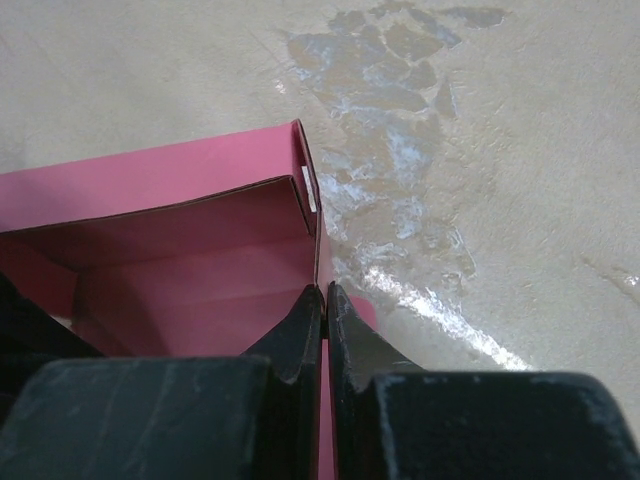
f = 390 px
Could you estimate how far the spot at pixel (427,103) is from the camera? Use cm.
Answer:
20
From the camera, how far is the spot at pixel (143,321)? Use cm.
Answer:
18
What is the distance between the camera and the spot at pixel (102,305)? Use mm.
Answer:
183
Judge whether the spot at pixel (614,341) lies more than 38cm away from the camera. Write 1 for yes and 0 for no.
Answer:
0
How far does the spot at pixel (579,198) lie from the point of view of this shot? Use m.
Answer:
0.18
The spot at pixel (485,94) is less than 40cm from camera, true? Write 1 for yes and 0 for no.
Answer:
1
